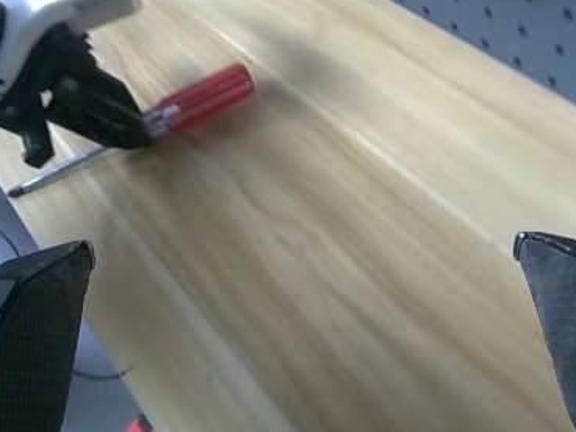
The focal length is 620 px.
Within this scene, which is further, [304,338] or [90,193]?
[90,193]

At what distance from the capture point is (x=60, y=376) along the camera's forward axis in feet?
0.284

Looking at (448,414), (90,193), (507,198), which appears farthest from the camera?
(90,193)

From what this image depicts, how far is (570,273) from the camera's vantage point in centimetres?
9.2

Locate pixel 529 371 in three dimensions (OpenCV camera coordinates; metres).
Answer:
(0.109, 0.070, 0.285)

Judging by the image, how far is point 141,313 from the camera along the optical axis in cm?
33.7

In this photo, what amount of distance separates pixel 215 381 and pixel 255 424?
31 mm

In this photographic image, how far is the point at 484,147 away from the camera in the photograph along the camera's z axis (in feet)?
1.155

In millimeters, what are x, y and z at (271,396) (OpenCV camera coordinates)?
(-8, 88, 300)

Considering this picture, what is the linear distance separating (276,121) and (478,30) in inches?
5.29

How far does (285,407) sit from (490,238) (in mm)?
134

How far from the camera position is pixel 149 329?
331 mm

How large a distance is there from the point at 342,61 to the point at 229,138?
92 mm

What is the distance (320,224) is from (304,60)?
13.2 centimetres

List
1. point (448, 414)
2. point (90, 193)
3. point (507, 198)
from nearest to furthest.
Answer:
point (448, 414) → point (507, 198) → point (90, 193)

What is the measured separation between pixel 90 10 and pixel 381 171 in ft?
0.589

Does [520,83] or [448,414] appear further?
[520,83]

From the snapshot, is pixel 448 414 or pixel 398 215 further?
pixel 398 215

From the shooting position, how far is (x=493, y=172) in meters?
0.342

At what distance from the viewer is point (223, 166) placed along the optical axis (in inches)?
15.01

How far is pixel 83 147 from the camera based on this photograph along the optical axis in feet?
1.354

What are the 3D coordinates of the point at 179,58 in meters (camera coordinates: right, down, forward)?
(-0.080, -0.115, 0.445)

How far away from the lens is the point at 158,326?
0.331 meters
